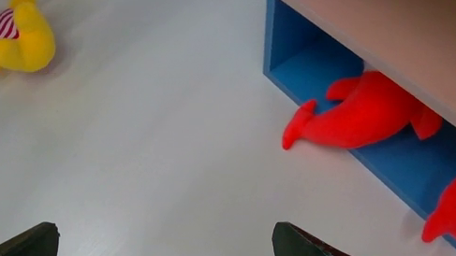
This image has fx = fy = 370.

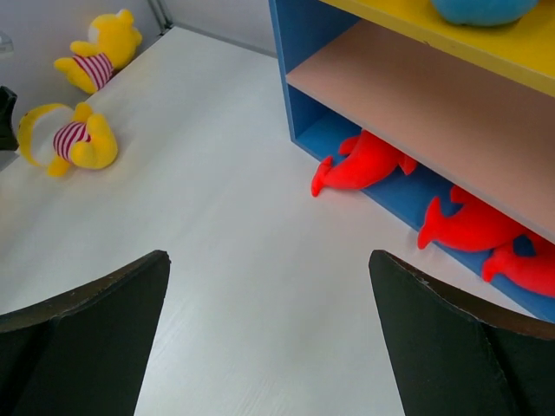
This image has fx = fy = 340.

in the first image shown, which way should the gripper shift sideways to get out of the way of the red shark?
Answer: left
